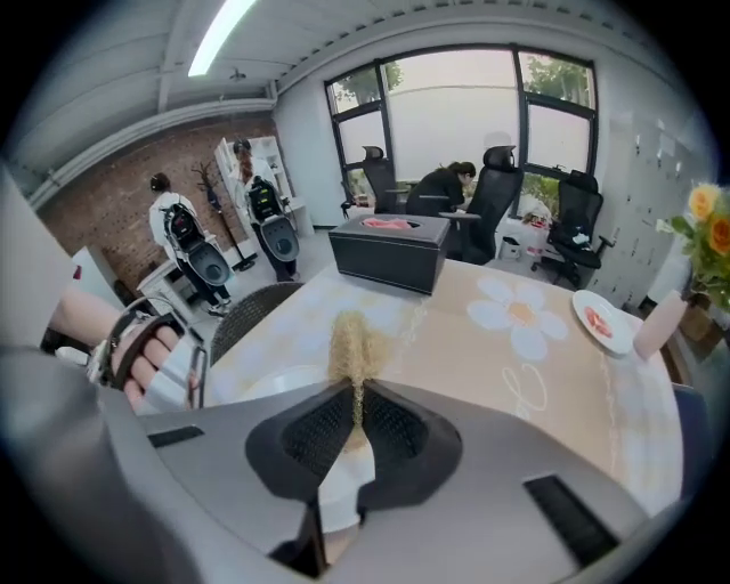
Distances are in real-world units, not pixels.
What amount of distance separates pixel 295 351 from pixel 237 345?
0.399 feet

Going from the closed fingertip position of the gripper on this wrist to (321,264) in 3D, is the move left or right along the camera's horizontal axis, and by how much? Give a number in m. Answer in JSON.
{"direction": "left", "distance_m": 0.492}

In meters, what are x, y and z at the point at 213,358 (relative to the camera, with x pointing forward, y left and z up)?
(0.413, 0.440, -0.193)

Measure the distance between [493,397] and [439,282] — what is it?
0.688 feet

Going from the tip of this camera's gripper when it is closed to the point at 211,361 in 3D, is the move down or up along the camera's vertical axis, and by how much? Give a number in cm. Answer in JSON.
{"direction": "down", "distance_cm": 14.4}

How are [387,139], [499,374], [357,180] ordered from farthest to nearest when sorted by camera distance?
[357,180], [387,139], [499,374]

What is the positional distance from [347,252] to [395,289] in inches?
4.49

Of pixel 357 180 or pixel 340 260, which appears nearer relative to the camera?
pixel 340 260

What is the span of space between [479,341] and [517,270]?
78.62 inches

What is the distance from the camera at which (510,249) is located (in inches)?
57.54

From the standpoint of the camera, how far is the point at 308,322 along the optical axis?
0.916 feet

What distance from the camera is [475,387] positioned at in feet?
0.52

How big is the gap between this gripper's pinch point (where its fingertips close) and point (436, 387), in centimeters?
12.3

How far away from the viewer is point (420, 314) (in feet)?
0.84

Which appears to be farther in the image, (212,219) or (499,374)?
(212,219)

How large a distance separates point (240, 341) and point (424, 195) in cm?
157.3

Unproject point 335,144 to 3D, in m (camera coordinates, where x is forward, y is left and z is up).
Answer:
(2.198, 0.372, 2.375)

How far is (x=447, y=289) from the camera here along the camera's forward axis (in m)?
0.29

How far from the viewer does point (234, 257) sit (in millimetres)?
2440

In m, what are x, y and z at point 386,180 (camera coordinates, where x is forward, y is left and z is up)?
(1.702, -0.294, 1.269)

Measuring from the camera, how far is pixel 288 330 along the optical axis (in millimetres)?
272

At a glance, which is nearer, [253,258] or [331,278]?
[331,278]

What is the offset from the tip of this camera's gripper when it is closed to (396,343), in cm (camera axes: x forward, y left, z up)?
(11.7, -5.6, -1.3)

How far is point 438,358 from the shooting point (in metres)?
0.20

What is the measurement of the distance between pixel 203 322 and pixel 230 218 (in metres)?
1.68

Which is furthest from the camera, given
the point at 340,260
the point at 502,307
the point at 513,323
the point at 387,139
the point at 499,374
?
the point at 387,139

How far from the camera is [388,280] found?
31.2 centimetres
